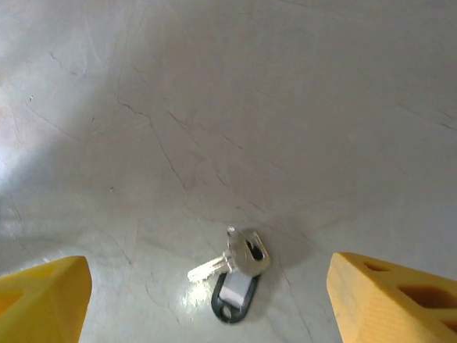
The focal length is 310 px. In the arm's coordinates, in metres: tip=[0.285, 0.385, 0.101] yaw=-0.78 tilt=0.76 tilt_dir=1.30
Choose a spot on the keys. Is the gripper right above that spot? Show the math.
Keys: at (240, 255)
Where the gripper would land: (274, 245)
Error right in the image ≈ -0.019 m
Error up in the image ≈ -0.006 m
Image right, in the arm's axes = (cos(yaw), sin(yaw)) = (cos(-0.78), sin(-0.78)) = (0.711, -0.703)
Image up, in the arm's axes = (-sin(yaw), cos(yaw)) = (0.703, 0.711)
Move = error right × image right + error up × image up = -0.019 × (0.711, -0.703) + (-0.006) × (0.703, 0.711) = (-0.018, 0.009) m
New position = tip + move = (0.285, 0.385) + (-0.018, 0.009) = (0.267, 0.394) m
Distance to move = √((-0.018)² + 0.009²) = 0.02012 m
Lined up (within 0.02 m)? 0.02012 ≥ 0.02, so no
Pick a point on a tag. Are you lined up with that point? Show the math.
Tag: at (234, 295)
Where the gripper would land: (274, 245)
Error right in the image ≈ -0.025 m
Error up in the image ≈ -0.029 m
Image right, in the arm's axes = (cos(yaw), sin(yaw)) = (cos(-0.78), sin(-0.78)) = (0.711, -0.703)
Image up, in the arm's axes = (-sin(yaw), cos(yaw)) = (0.703, 0.711)
Move = error right × image right + error up × image up = -0.025 × (0.711, -0.703) + (-0.029) × (0.703, 0.711) = (-0.038, -0.003) m
New position = tip + move = (0.285, 0.385) + (-0.038, -0.003) = (0.247, 0.382) m
Distance to move = √((-0.038)² + (-0.003)²) = 0.038 m
Lined up (within 0.02 m)? 0.038 ≥ 0.02, so no
